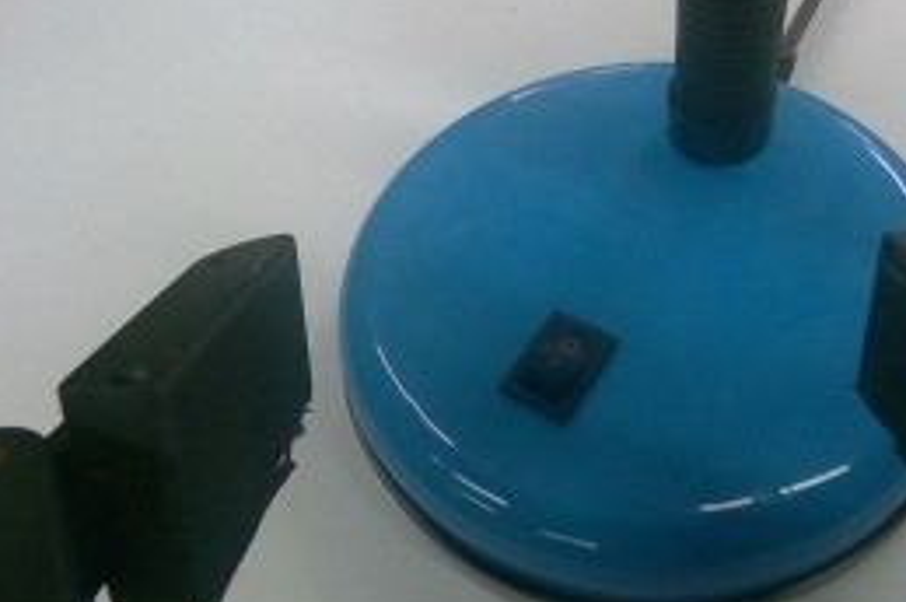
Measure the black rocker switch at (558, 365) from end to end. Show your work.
Physical span ≈ 2.1 cm
Edge pixels: (532, 407), (586, 322)
Apparent span = √((586 − 532)² + (407 − 322)²) = 101 px
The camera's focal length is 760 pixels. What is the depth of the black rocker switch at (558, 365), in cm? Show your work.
Depth = focal length × physical span / apparent span = 760 × 2.1 / 101 = 15.8 cm
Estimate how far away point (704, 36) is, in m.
0.158
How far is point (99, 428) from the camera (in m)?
0.067
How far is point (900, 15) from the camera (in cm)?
24.0
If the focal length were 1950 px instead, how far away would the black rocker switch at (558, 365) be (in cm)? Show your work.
Depth = focal length × physical span / apparent span = 1950 × 2.1 / 101 = 40.5 cm
